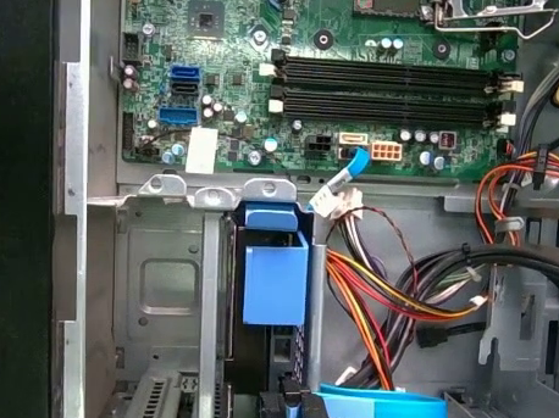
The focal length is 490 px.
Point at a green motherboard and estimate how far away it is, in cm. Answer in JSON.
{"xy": [239, 15], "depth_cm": 28.7}
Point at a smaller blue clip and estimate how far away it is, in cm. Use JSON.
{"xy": [350, 405], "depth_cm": 16.7}
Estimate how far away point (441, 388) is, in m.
0.33
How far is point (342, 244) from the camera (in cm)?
30.8
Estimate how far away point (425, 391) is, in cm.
32.5
